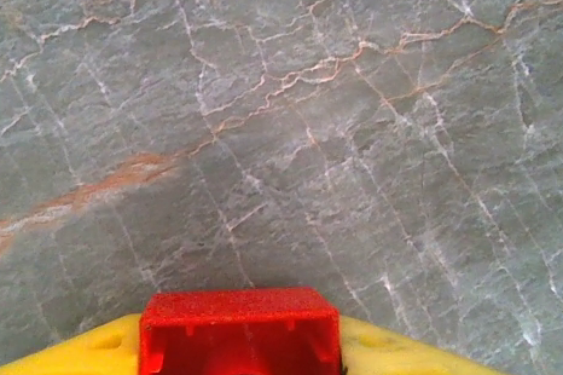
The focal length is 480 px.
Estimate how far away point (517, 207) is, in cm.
10.7
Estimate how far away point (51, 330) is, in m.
0.09
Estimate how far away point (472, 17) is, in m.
0.11
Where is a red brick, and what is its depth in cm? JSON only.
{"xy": [239, 365], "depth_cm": 7.3}
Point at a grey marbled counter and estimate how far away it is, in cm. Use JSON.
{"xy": [260, 93], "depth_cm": 10.0}
